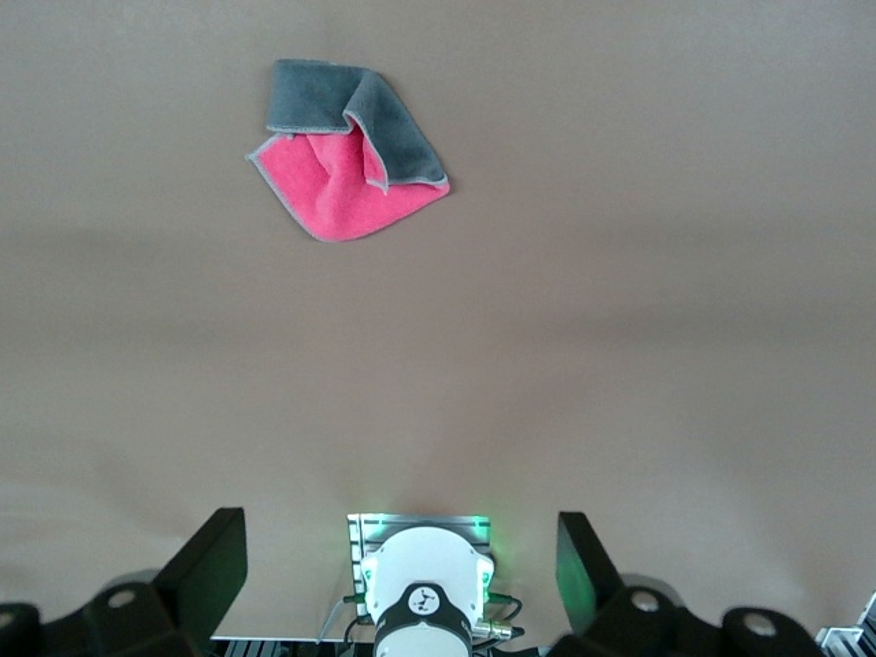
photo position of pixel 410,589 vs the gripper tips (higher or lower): lower
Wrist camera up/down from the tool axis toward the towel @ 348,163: up
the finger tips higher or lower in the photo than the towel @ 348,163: lower
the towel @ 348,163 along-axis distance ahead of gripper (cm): 37.0
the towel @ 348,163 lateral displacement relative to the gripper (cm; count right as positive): -7.6
